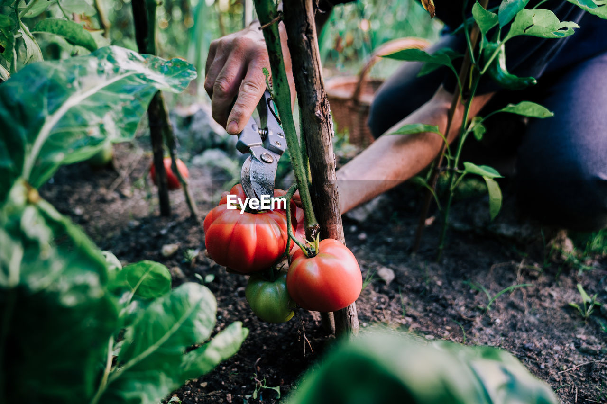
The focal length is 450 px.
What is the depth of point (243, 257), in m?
0.461
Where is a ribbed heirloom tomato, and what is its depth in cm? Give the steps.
Location: (245, 235)
Edges: (205, 230), (286, 240)
Apparent size = √((286 - 205)² + (240 - 230)²) = 82 px
Physical size ≈ 8.5 cm
Depth = focal length × physical size / apparent size = 450 × 8.5 / 82 = 46.6 cm
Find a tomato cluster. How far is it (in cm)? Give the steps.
Location: (264, 254)
Edges: (206, 217), (353, 302)
Apparent size = √((353 - 206)² + (302 - 217)²) = 170 px
Physical size ≈ 17.4 cm
Depth = focal length × physical size / apparent size = 450 × 17.4 / 170 = 46.1 cm
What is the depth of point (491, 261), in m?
0.796
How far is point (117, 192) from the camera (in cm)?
110.0
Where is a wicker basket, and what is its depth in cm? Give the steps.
Location: (361, 93)
Edges: (337, 129), (399, 38)
Apparent size = √((399 - 337)² + (129 - 38)²) = 110 px
Physical size ≈ 32.2 cm
Depth = focal length × physical size / apparent size = 450 × 32.2 / 110 = 131.7 cm
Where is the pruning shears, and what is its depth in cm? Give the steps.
Location: (262, 150)
Edges: (257, 198), (268, 91)
Apparent size = √((268 - 257)² + (198 - 91)²) = 108 px
Physical size ≈ 12.2 cm
Depth = focal length × physical size / apparent size = 450 × 12.2 / 108 = 50.8 cm
